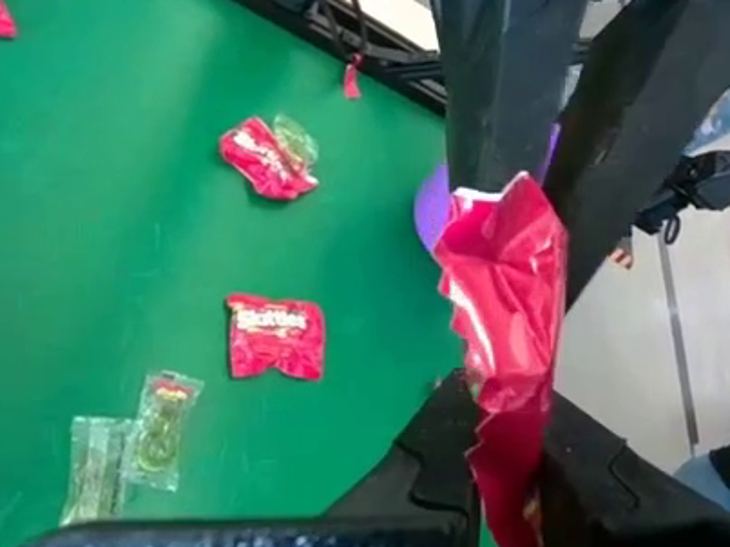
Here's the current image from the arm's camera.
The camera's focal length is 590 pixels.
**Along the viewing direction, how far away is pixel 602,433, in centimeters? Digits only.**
7.5

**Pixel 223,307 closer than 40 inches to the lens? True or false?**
True

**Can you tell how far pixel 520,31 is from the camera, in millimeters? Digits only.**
81

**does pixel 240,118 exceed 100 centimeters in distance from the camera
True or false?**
False

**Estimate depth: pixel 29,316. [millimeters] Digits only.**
407

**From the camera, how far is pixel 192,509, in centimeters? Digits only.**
40.6

